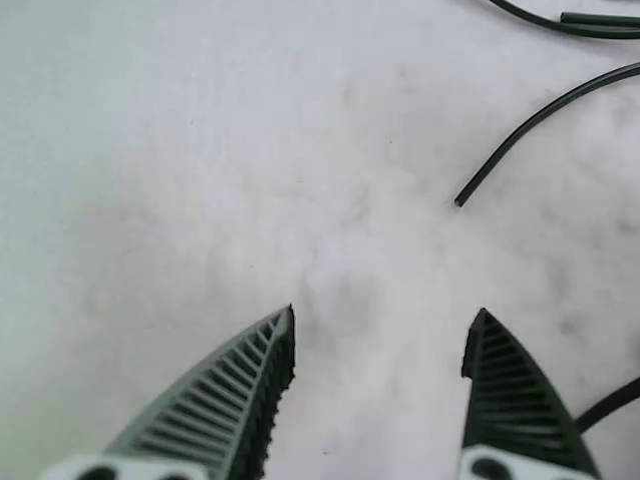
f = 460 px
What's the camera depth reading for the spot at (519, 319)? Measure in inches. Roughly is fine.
6 inches

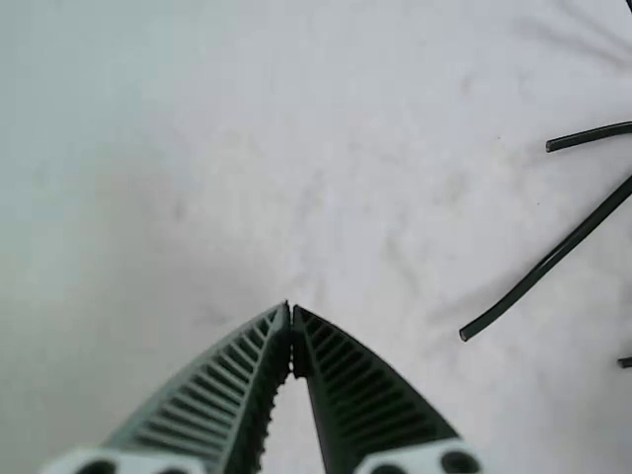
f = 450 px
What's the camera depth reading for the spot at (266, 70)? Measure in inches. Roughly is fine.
7 inches

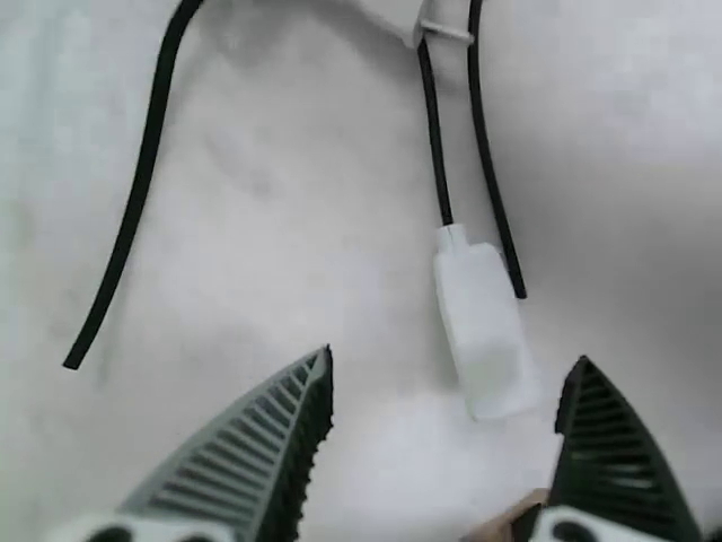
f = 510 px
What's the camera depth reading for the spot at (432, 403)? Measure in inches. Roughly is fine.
7 inches

